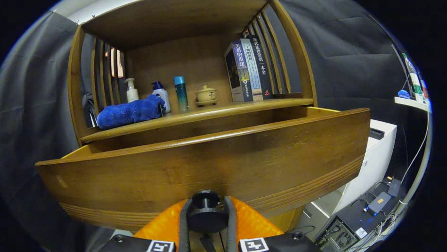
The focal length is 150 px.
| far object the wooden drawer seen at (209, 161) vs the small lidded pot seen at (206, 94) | The small lidded pot. |
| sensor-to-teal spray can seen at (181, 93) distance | 55cm. |
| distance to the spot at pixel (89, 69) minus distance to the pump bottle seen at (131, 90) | 25cm. |
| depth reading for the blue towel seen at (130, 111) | 32cm. |
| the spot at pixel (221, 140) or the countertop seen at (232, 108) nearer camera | The spot at pixel (221, 140). |
